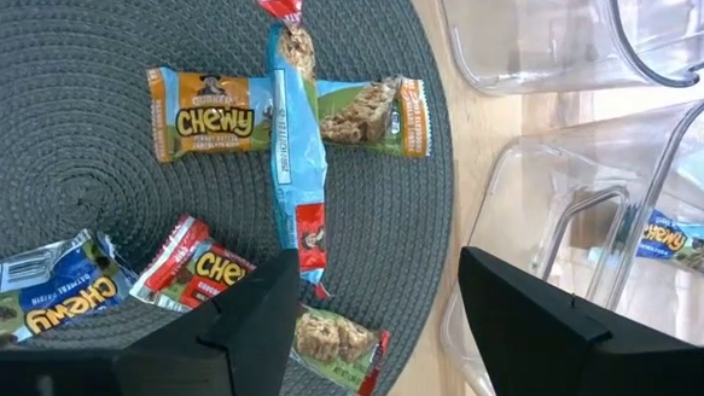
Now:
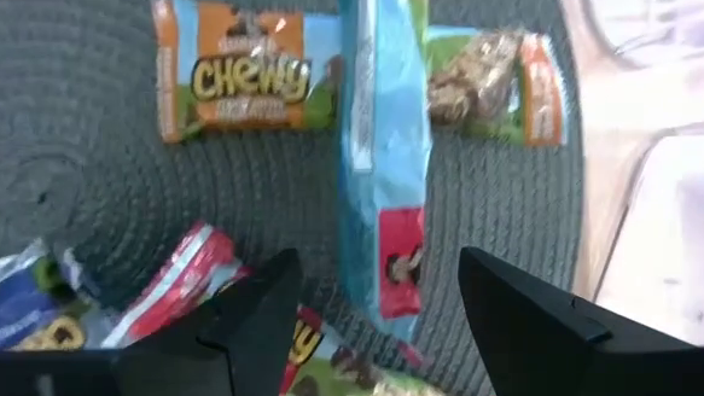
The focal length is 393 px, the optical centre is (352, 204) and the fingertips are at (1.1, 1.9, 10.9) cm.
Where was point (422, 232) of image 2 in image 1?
[323, 218]
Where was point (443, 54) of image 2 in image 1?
[342, 101]
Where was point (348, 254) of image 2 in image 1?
[280, 232]
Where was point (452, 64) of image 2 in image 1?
[348, 107]
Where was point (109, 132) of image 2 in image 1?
[121, 157]
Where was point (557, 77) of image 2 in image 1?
[425, 110]
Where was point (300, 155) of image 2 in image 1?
[251, 168]
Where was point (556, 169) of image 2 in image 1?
[433, 170]
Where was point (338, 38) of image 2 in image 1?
[270, 95]
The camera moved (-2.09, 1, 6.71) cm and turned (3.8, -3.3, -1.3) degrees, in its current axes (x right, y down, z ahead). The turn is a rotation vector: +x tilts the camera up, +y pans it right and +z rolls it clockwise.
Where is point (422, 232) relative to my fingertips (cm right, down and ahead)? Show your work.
Same point in image 1: (323, 218)
Lens distortion: small
Without the rotation = (323, 218) rotated by (-3.8, 3.3, 1.3) degrees = (345, 244)
Shift in x = 345 − 422 = -77 px
Pixels from centre = 345 − 352 = -7 px
Depth = (focal length × move right − pixels from centre × move ahead) / shift = (393 × (-2.09) − (-7) × 6.71) / (-77) = (-821.37 − (-46.97)) / (-77) = -774.4 / (-77) = 10.1 cm
Right of the camera = (x − centre x) × depth / focal length = (422 − 352) × 10.1 / 393 = 1.8 cm
Down from the camera = (y − centre y) × depth / focal length = (232 − 204) × 10.1 / 393 = 0.7 cm
From the fingertips = (right, down, depth) − fingertips = (1.8, 0.7, 10.1) − (1.1, 1.9, 10.9) = (0.7, -1.2, -0.8) cm
Would the fingertips close on that exact spot? maybe
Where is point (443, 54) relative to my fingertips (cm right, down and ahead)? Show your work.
Same point in image 1: (342, 101)
Lens distortion: small
Without the rotation = (342, 101) rotated by (-3.8, 3.3, 1.3) degrees = (367, 128)
Shift in x = 367 − 443 = -76 px
Pixels from centre = 367 − 352 = 15 px
Depth = (focal length × move right − pixels from centre × move ahead) / shift = (393 × (-2.09) − 15 × 6.71) / (-76) = (-821.37 − 100.65) / (-76) = -922.02 / (-76) = 12.1 cm
Right of the camera = (x − centre x) × depth / focal length = (443 − 352) × 12.1 / 393 = 2.8 cm
Down from the camera = (y − centre y) × depth / focal length = (54 − 204) × 12.1 / 393 = -4.6 cm
From the fingertips = (right, down, depth) − fingertips = (2.8, -4.6, 12.1) − (1.1, 1.9, 10.9) = (1.7, -6.5, 1.2) cm
Would the fingertips close on that exact spot? no
